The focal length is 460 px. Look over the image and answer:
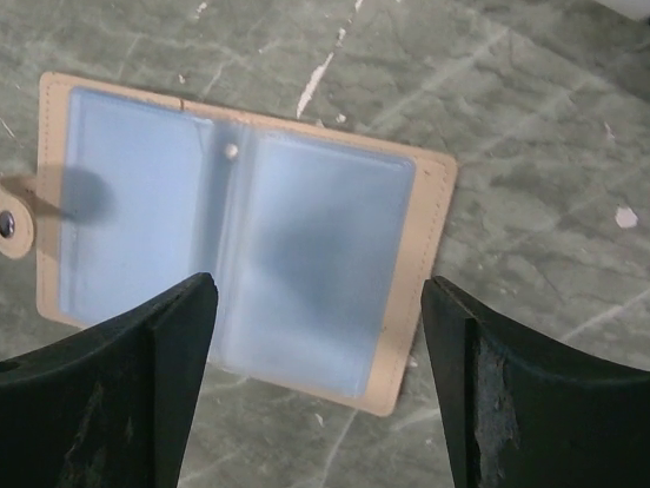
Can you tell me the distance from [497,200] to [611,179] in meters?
0.04

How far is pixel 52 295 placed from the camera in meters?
0.20

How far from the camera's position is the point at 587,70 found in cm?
14.6

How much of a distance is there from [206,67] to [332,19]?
49 mm

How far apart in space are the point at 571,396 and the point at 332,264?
0.398 feet

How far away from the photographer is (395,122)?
161 mm

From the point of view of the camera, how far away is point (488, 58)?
15.0cm

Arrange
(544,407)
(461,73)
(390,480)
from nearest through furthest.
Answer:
1. (544,407)
2. (461,73)
3. (390,480)

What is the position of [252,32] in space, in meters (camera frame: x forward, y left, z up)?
(0.161, 0.026, 0.075)

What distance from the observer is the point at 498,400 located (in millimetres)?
83

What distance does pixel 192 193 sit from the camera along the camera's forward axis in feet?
0.59

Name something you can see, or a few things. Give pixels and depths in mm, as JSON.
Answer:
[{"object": "card holder", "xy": [234, 226], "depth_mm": 181}]

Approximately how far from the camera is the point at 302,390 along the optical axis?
0.20 m

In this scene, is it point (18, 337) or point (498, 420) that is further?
point (18, 337)

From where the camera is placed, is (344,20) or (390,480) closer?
(344,20)

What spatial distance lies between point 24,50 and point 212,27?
3.07 inches

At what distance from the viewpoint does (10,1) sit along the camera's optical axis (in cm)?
17.4

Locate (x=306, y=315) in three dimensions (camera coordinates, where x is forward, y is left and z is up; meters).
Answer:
(0.183, 0.007, -0.028)
